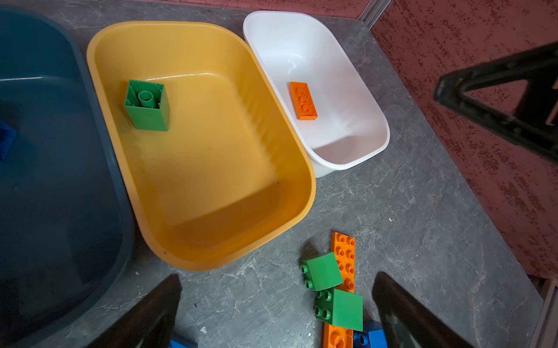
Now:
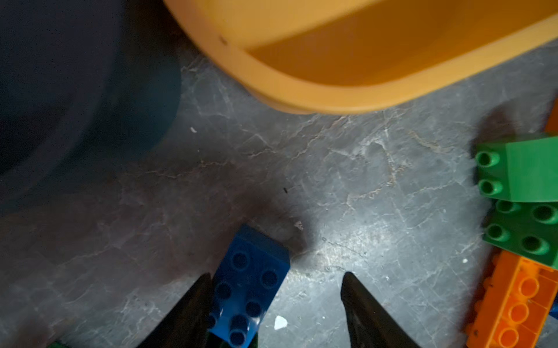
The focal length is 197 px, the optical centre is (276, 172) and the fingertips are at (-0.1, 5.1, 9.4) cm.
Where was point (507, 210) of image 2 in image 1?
[319, 296]
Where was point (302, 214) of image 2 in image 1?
[206, 321]
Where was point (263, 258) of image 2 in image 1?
out of view
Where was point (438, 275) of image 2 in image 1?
out of view
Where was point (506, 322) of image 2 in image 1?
out of view
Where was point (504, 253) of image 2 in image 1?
[325, 324]
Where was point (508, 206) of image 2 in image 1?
[319, 294]
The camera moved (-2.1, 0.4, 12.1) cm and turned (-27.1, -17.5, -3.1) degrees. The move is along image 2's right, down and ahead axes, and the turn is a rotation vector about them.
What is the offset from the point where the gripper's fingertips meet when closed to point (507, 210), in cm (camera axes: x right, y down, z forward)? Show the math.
In image 1: (319, 296)
Lens distortion: small
With the camera's turn undone = (319, 296) rotated by (27.1, 17.5, 3.1) degrees = (372, 199)
Shift in x = 372 - 507 = -135 px
Pixels from centre = 372 - 276 = 96 px
Depth = (focal length * move right - pixels from centre * move ahead) / shift = (197 * (-2.1) - 96 * 12.1) / (-135) = (-413.7 - 1161.6) / (-135) = -1575.3 / (-135) = 11.7 cm
Right of the camera ≈ 13.8 cm
Down from the camera ≈ 2.1 cm
Offset = (right, down, depth) - fingertips = (13.8, 2.1, 11.7) - (-0.1, 5.1, 9.4) = (13.9, -3.0, 2.3) cm
Between the fingers? no
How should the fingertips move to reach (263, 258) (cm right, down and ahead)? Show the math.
In image 1: out of view, so can't triangulate
Depth ≈ 9.6 cm
Right of the camera ≈ -0.7 cm
Down from the camera ≈ 3.9 cm
Offset = (right, down, depth) - fingertips = (-0.7, 3.9, 9.6) - (-0.1, 5.1, 9.4) = (-0.6, -1.2, 0.2) cm
Between the fingers? maybe
